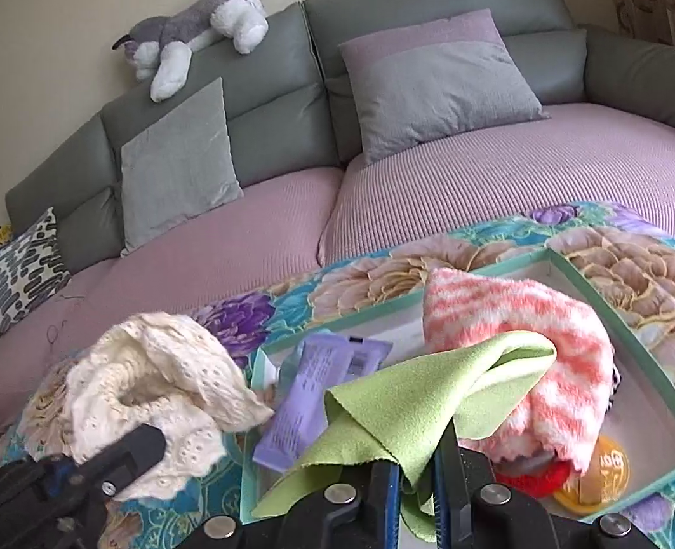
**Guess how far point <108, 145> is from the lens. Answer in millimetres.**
roughly 1217 mm

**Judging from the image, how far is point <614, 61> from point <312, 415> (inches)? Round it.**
roughly 43 in

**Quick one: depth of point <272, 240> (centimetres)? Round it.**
roughly 66 cm

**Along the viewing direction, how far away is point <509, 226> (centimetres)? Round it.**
roughly 43 cm

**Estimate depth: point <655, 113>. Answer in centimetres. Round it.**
roughly 58 cm

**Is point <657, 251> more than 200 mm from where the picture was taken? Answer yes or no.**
yes

